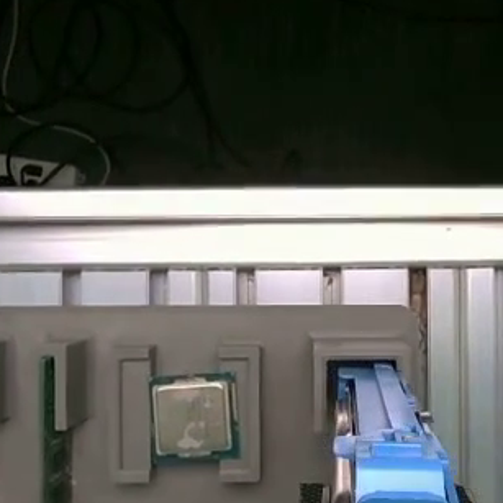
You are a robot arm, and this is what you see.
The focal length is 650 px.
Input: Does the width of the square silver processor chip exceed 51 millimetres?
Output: No
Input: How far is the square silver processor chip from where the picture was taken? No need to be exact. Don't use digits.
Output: Two hundred seventy-seven millimetres
